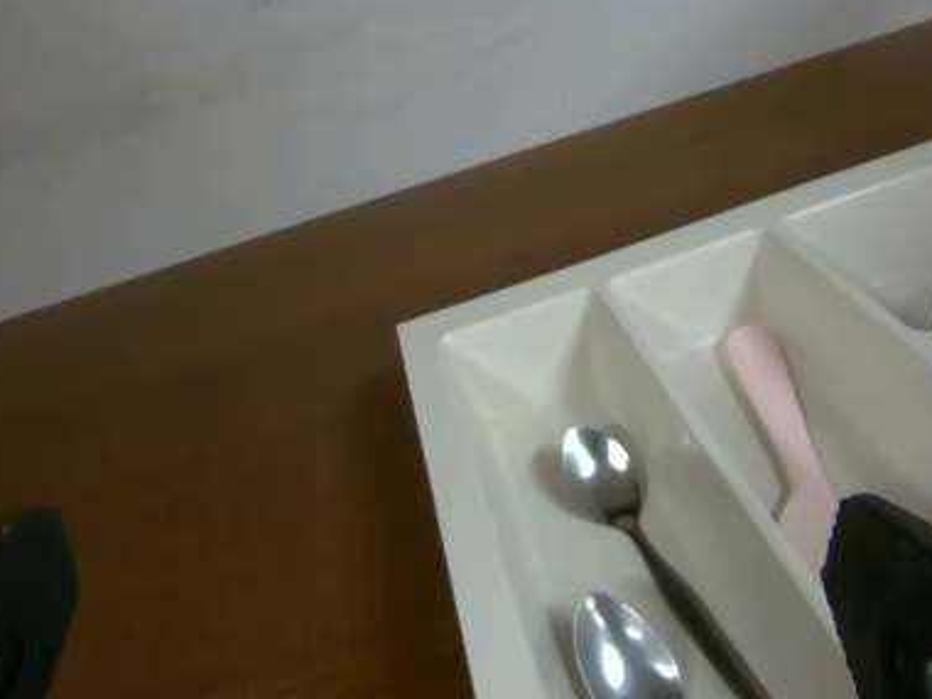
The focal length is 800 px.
[request] Find the gripper displacement, left-right and up-down in the camera view, that aligns it with the utensil handle at [675, 587]. (Unit: mm) Positive means right and up.
[reply] +75, -148
[request] Which way to the spoon at [626, 660] from the tool tip, left or right?
[reply] right
[request] how far in front of the tool tip is the utensil handle at [675, 587], along the approach
(Unit: mm)
[reply] 124
[request] How far forward until the jaws are level with the spoon at [626, 660] (mm)?
[reply] 89
[request] Find the gripper-frame vertical offset from the pointing axis to the spoon at [626, 660]. (Unit: mm) Count up as positive.
[reply] -140
